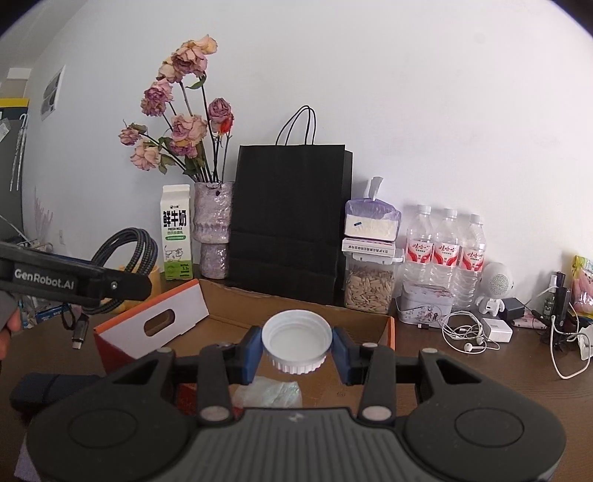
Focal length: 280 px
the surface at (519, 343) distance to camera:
40.2 centimeters.
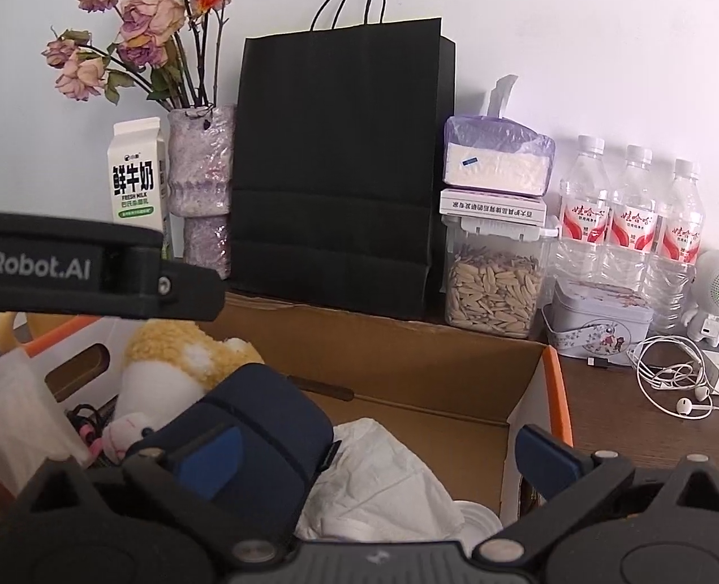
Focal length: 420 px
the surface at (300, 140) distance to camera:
45.4 centimeters.
